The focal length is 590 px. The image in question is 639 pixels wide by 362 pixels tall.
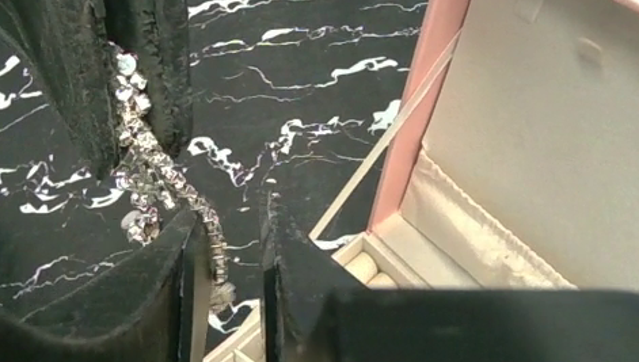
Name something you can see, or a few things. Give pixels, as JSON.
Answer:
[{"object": "silver chain", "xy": [156, 170]}]

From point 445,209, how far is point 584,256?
0.060 metres

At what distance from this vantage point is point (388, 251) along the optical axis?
0.301 meters

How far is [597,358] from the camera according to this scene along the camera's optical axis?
0.034 m

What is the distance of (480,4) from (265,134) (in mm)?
251

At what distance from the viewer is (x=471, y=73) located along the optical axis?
0.228 meters

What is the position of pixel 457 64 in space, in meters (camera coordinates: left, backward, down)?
(-0.053, -0.230, -0.045)

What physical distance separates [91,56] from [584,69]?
0.509 feet

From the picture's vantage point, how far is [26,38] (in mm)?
108

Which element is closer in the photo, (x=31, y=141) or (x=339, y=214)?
(x=339, y=214)

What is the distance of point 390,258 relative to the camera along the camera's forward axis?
0.980 ft

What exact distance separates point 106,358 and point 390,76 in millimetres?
429

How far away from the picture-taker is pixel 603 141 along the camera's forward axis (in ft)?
0.655

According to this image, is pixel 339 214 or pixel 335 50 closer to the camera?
pixel 339 214

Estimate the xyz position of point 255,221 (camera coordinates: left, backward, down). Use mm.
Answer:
(44, -399, 27)

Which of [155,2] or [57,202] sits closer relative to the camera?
[155,2]

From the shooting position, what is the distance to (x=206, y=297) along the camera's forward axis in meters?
0.126

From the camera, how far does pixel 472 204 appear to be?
0.258 metres
